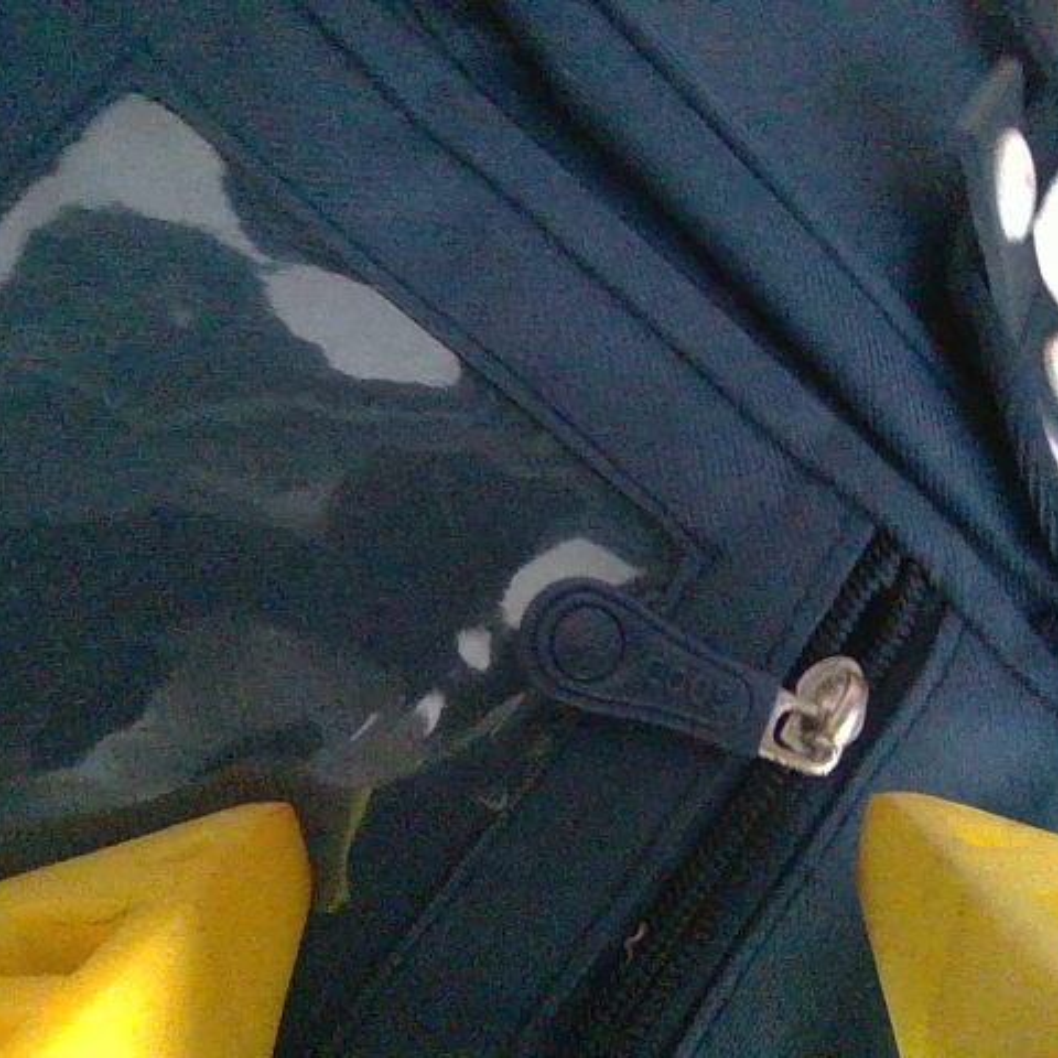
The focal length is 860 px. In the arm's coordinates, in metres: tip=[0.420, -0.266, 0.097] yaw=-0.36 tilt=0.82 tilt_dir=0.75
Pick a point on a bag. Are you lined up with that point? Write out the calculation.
Bag: pixel (567, 446)
Spot straight below the gripper: (545, 838)
Offset right in the picture ≈ -0.001 m
Offset up in the picture ≈ 0.046 m
Picture right, in the arm's axes = (cos(yaw), sin(yaw)) = (cos(-0.36), sin(-0.36)) = (0.936, -0.352)
Picture up, in the arm's axes = (-sin(yaw), cos(yaw)) = (0.352, 0.936)
Move = offset right × picture right + offset up × picture up = -0.001 × (0.936, -0.352) + 0.046 × (0.352, 0.936) = (0.015, 0.043) m
Target = tip + move = (0.420, -0.266) + (0.015, 0.043) = (0.435, -0.223) m
Distance to move = √(0.015² + 0.043²) = 0.046 m
Lined up (within 0.02 m)? 0.046 ≥ 0.02, so no
